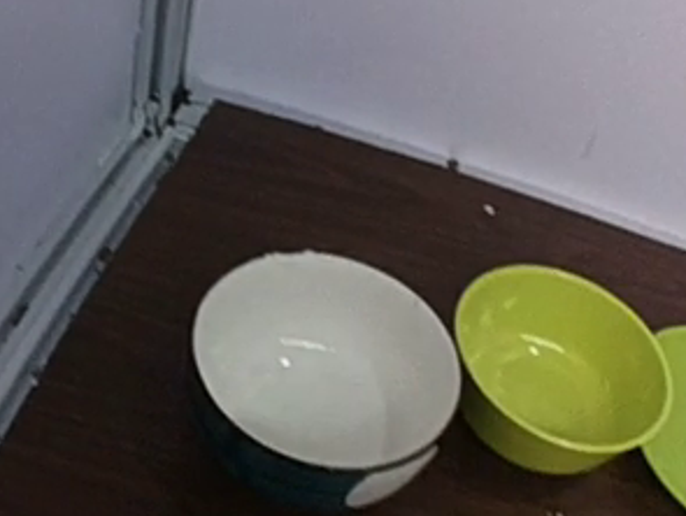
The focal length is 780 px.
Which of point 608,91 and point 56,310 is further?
point 608,91

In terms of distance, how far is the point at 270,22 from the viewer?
53.8cm

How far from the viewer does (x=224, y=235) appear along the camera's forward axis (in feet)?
1.45

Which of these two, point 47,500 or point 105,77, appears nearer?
point 47,500

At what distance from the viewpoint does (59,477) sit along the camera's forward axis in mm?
311

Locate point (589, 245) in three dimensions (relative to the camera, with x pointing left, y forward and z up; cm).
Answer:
(-16.7, 51.5, 1.0)

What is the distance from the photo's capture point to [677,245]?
568 mm

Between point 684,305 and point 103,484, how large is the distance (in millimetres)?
381

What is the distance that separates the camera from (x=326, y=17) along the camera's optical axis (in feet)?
1.73

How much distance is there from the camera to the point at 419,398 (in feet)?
1.08

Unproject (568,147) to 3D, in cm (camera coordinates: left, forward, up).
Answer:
(-16.3, 55.0, 8.1)

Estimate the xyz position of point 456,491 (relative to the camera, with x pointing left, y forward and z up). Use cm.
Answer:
(-5.3, 34.9, -10.8)

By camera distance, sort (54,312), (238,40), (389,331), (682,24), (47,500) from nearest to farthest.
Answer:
1. (47,500)
2. (389,331)
3. (54,312)
4. (682,24)
5. (238,40)

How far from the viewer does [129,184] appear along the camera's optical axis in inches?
19.07

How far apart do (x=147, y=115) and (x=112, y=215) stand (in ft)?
0.39

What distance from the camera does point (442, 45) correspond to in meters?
0.52

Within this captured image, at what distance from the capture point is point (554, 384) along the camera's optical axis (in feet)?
1.30

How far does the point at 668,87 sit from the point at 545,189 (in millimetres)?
123

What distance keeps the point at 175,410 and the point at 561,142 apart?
343mm

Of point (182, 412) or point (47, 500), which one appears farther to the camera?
point (182, 412)

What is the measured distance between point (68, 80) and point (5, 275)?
0.386ft

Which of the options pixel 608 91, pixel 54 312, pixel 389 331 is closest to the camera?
pixel 389 331

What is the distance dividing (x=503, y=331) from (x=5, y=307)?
27.1 cm
